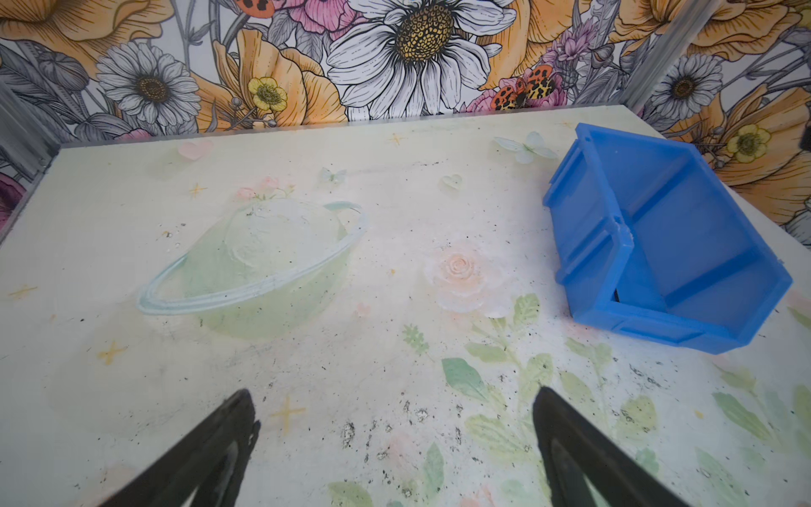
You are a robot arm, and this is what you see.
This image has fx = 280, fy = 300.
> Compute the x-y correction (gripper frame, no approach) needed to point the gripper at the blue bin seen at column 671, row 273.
Shift 354 mm right and 105 mm down.
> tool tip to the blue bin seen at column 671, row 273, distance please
I estimate 442 mm.
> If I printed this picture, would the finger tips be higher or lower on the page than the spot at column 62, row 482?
In the picture, the finger tips appear higher than the spot at column 62, row 482.
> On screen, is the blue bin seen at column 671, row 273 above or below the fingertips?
In the image, the blue bin seen at column 671, row 273 is above the fingertips.
